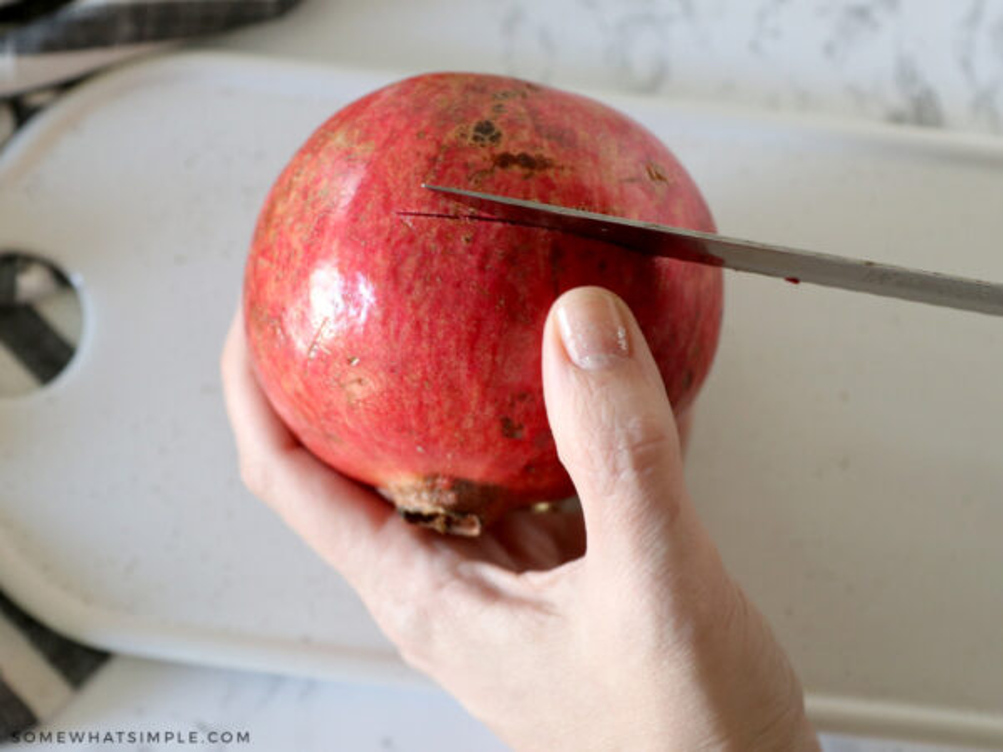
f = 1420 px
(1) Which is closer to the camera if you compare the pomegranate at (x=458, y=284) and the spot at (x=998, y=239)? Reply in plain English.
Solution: Of the pomegranate at (x=458, y=284) and the spot at (x=998, y=239), the camera is closer to the pomegranate at (x=458, y=284).
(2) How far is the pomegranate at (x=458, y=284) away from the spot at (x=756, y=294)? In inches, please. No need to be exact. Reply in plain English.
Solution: The direct distance between the pomegranate at (x=458, y=284) and the spot at (x=756, y=294) works out to 6 inches.
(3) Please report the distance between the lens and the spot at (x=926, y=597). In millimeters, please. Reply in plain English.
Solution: Measured from the camera, the spot at (x=926, y=597) is 409 millimeters away.
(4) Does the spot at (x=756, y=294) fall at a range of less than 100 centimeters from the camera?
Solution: yes
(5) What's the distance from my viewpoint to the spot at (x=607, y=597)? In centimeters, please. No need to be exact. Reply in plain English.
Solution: The camera sees the spot at (x=607, y=597) at a depth of 30 centimeters.
